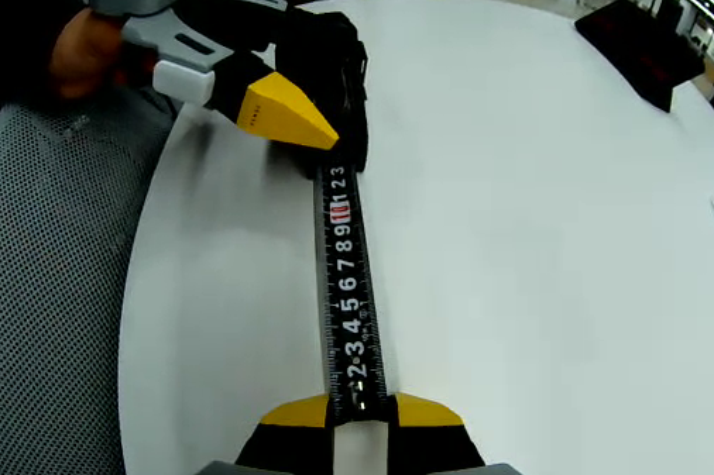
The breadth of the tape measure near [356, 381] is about 2.2 centimeters.
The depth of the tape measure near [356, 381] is 10.8 centimeters.
